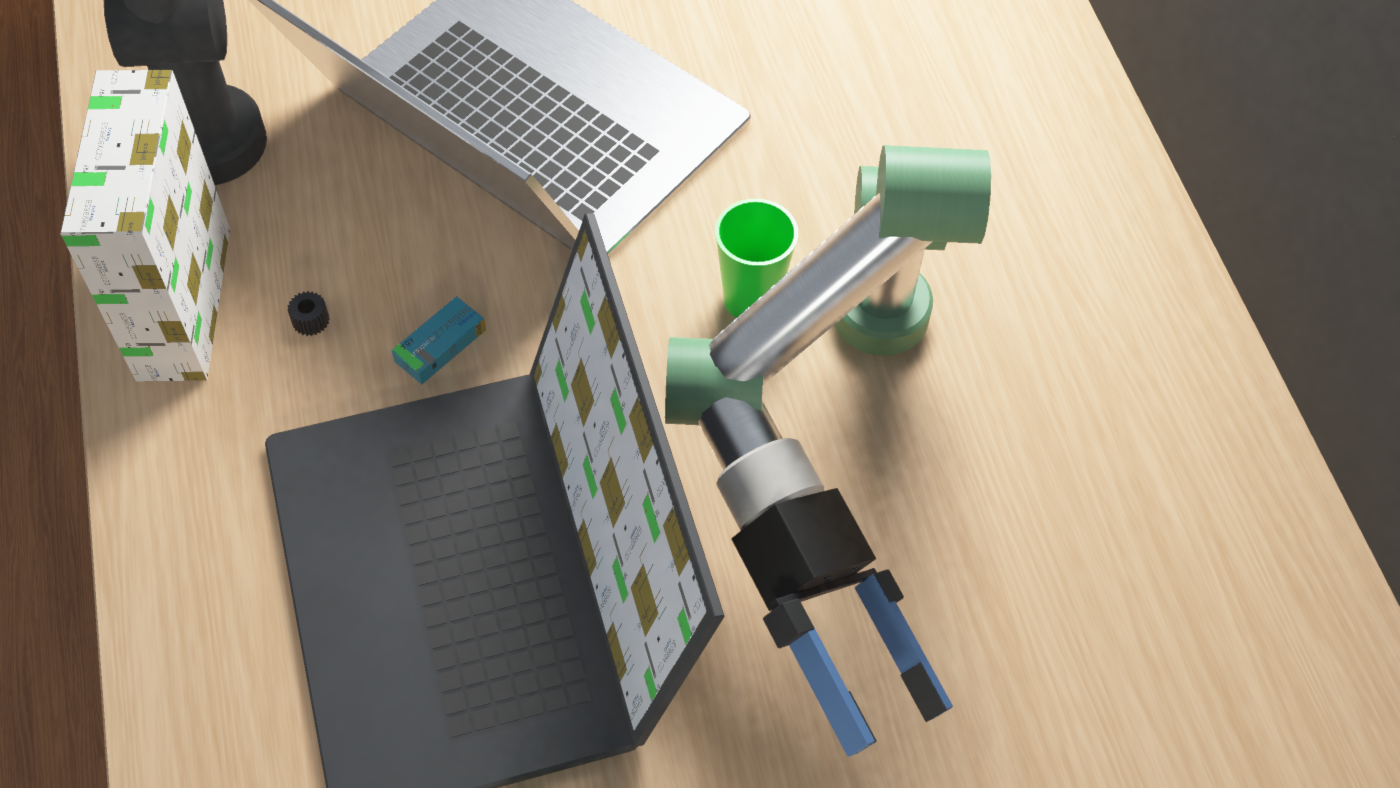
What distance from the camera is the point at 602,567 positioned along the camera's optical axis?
51.55 inches

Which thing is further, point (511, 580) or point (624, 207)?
point (624, 207)

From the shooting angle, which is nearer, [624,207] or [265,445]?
[265,445]

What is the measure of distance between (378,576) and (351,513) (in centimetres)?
6.4

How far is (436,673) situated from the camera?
130.2 centimetres

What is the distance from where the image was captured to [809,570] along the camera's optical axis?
1.185 m

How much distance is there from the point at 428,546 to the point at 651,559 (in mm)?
242

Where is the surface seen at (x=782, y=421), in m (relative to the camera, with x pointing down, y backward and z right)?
(0.024, -1.443, 0.072)

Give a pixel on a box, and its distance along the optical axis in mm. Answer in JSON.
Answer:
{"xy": [439, 340], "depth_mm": 1456}

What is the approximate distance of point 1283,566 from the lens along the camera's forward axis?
1.379 m

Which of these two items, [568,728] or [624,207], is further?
[624,207]

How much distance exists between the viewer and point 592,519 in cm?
132.3

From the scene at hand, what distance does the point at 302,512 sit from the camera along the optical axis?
137.4cm

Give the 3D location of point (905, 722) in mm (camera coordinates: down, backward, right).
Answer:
(258, -1301, 162)

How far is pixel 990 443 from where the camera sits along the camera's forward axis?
1435 mm

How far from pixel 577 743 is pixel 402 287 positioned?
1.541 ft

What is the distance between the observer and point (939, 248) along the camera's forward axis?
1.359m

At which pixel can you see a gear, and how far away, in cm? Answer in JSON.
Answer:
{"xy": [308, 313], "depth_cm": 146.4}

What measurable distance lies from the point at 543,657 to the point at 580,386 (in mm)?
217
